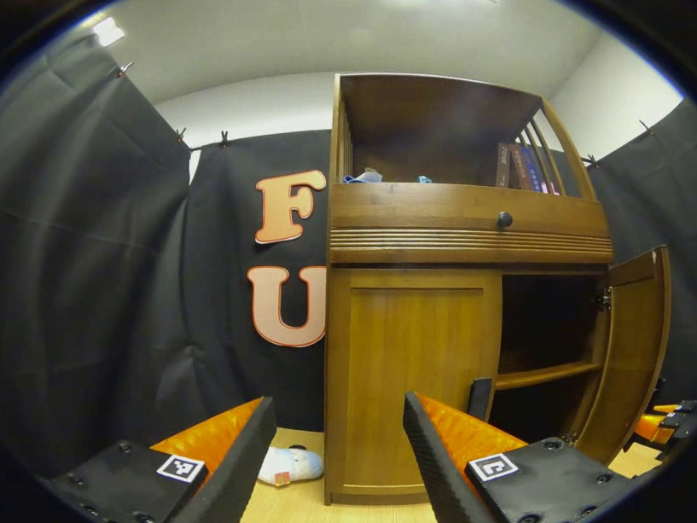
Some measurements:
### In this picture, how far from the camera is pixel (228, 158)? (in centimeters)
108.6cm

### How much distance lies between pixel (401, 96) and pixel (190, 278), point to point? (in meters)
1.013m

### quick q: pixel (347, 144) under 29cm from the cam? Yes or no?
No

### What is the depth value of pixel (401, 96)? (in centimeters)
64.6cm

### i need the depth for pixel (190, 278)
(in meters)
0.918m

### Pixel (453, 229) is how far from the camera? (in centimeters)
41.5cm

